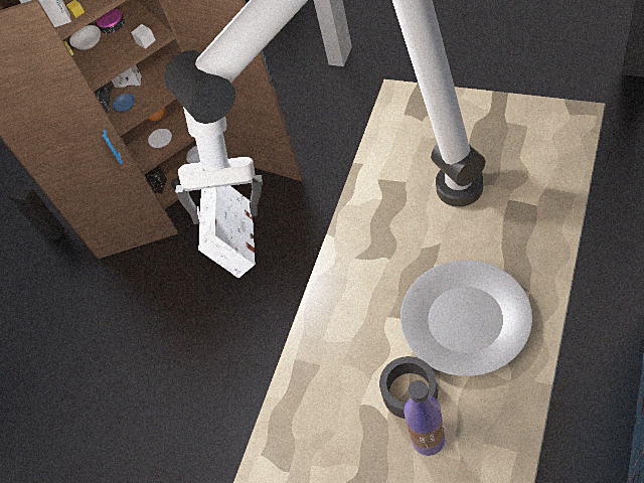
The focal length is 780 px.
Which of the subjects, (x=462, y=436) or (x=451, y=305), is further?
(x=451, y=305)

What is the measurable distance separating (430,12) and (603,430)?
1.462 meters

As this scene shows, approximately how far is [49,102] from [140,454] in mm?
1085

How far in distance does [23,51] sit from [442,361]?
1386mm

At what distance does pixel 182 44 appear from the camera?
248.1cm

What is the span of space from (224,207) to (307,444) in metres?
0.466

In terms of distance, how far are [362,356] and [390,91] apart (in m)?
0.686

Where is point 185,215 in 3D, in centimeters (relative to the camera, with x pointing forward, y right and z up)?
(287.4, -50.1, 9.4)

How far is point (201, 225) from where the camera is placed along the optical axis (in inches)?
49.45

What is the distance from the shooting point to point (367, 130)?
1.804m

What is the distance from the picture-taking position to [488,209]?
1.627 metres

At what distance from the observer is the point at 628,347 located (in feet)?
7.558

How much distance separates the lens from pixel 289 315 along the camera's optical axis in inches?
101.11

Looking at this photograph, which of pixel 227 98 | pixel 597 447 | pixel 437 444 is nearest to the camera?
pixel 227 98

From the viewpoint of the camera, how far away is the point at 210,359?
2.532 m

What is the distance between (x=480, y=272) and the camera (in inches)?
60.46

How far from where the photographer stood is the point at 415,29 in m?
1.218

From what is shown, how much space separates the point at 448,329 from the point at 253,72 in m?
1.254

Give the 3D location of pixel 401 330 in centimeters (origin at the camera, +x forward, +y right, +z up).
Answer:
(149.3, 15.3, -17.0)

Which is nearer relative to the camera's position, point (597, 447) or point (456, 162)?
point (456, 162)

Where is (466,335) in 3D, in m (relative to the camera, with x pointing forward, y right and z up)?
(1.479, 0.273, -0.178)

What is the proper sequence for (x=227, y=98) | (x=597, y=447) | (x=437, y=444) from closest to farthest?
1. (x=227, y=98)
2. (x=437, y=444)
3. (x=597, y=447)

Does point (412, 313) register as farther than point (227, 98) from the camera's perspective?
Yes
